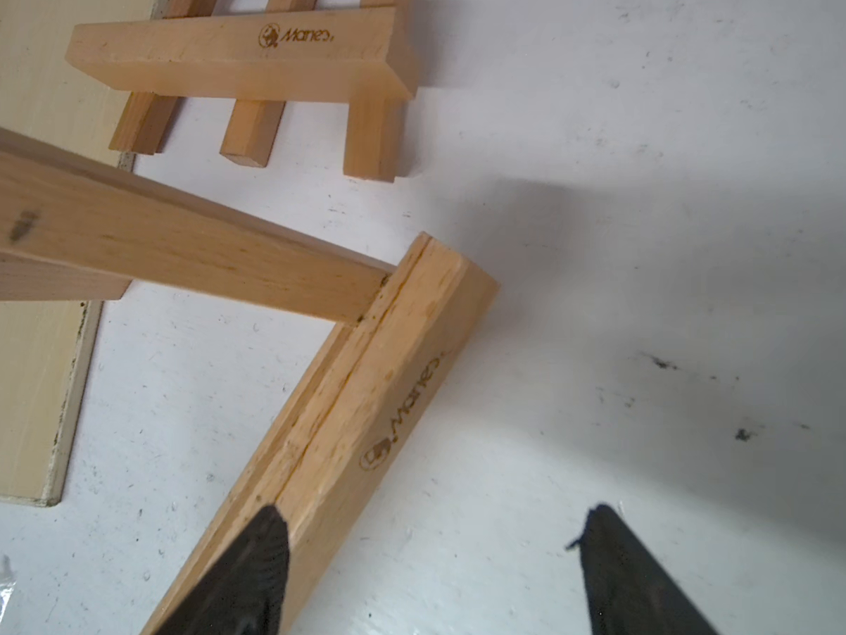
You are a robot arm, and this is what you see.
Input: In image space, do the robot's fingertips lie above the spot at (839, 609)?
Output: yes
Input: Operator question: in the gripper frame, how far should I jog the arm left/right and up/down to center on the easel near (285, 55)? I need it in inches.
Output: 2.3 to the left, then 2.8 up
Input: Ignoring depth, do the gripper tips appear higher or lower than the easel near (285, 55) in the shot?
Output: lower
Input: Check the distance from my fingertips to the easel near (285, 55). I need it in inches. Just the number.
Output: 6.4
